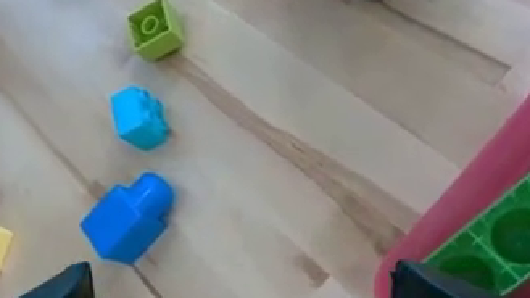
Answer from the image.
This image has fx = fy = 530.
**Should the camera swing left or right to bring the light blue block at (x=139, y=116) toward the centre of the view?**
left

**Seen from the wrist camera, if the arm fetches the light blue block at (x=139, y=116) and brings it back to the gripper's starting point, is the trip out a move to the left?**
yes

**Which way should I slide the picture under the crop box to centre the darker blue block at (x=128, y=221), right or left?**
right

**Which side edge of the image is the darker blue block at (x=128, y=221) close to, right or left?**
left

**Taking leftward in the camera view as positive, is the sideways position of the green-yellow block at (x=152, y=28) minus that of the gripper positive or negative?**
positive

